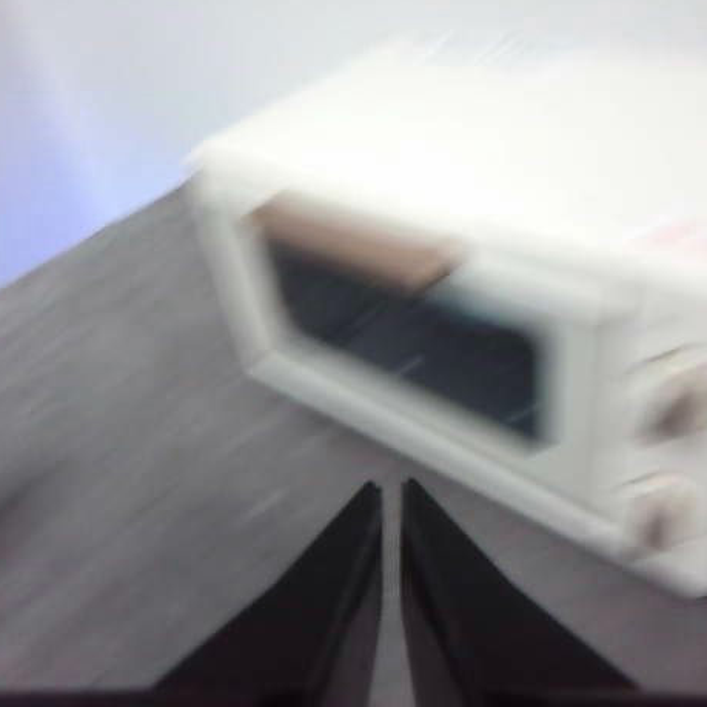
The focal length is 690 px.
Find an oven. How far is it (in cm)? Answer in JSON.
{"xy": [532, 298], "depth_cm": 30.4}
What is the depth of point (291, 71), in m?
0.77
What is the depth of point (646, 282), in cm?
26.1
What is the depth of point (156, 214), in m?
0.87
